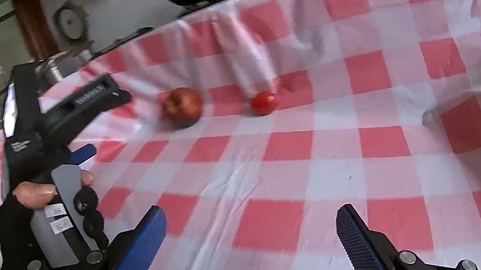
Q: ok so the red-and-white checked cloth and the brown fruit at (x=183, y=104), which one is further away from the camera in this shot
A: The brown fruit
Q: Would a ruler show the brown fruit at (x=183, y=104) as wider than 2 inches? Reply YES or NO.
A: YES
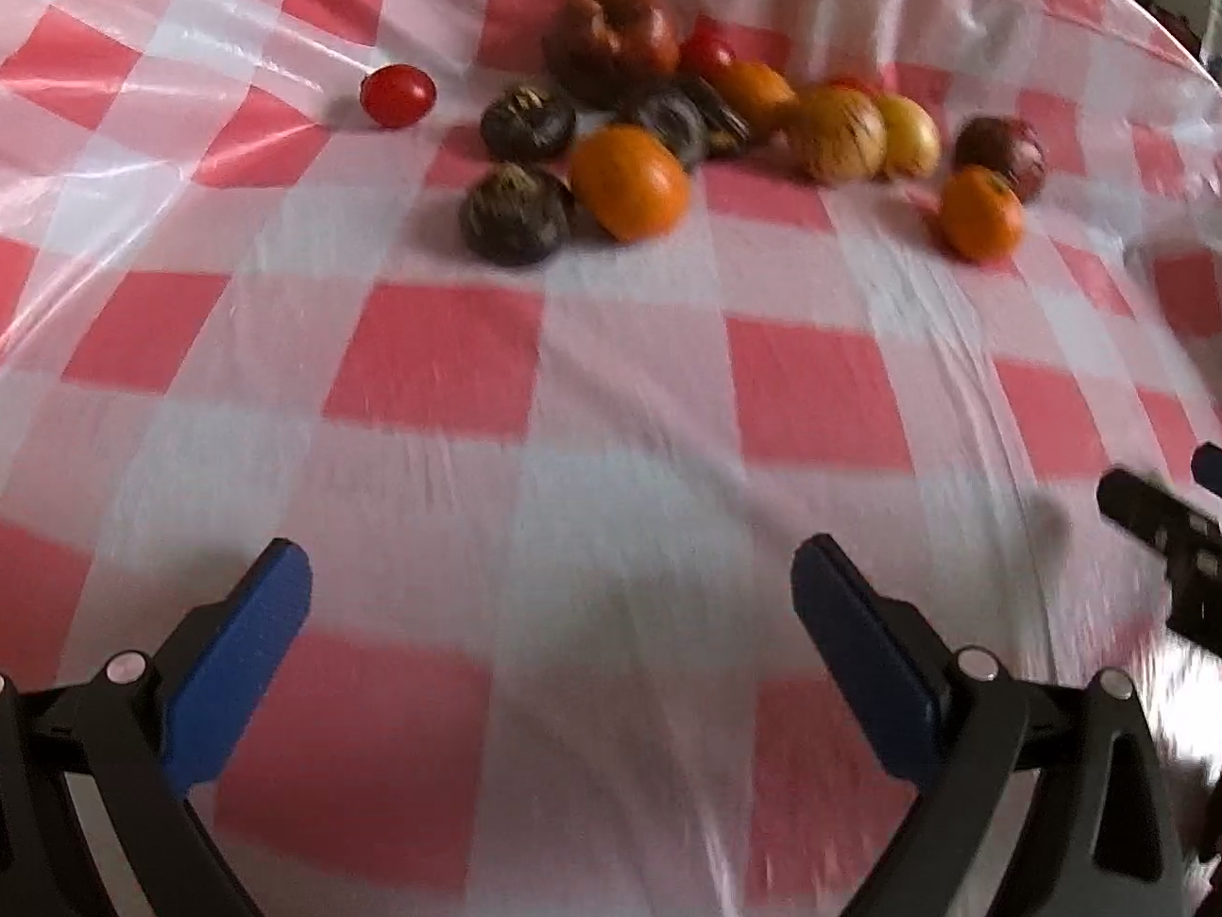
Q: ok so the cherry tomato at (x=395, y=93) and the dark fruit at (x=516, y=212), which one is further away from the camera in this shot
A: The cherry tomato
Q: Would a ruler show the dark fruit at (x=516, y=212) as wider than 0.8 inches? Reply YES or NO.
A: YES
